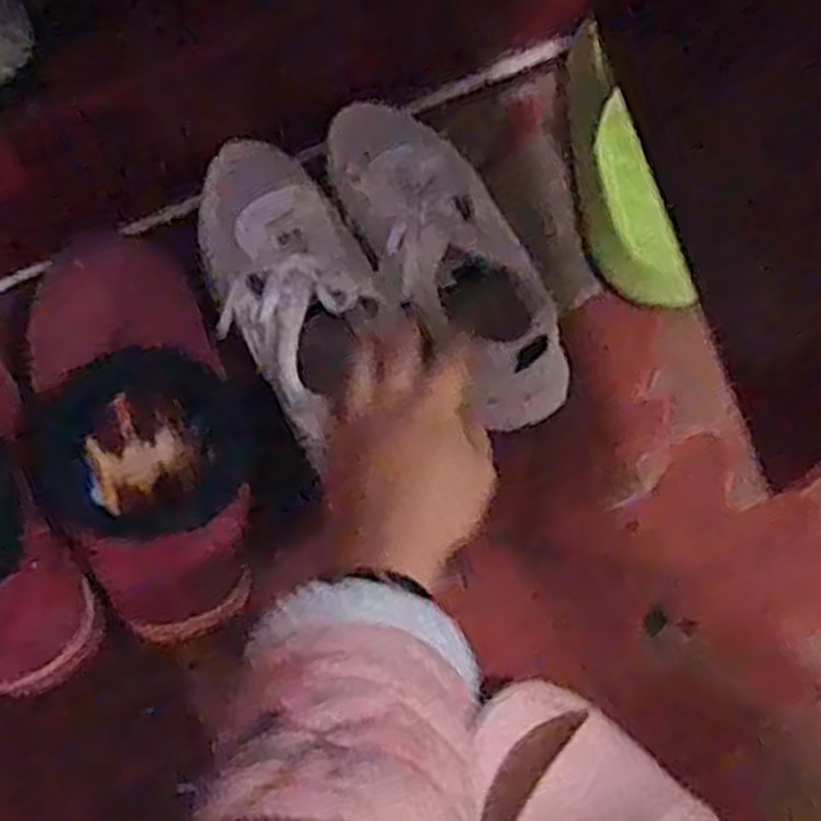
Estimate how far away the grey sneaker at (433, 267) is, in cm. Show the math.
Opposite edges: (353, 102), (550, 416)
Real size across the line of sight: about 23.1 cm
Apparent size = sqrt((550 - 353)^2 + (416 - 102)^2) = 371 px
Focal length: about 940 px
Depth = focal length * real size / apparent size = 940 * 23.1 / 371 = 58.5 cm
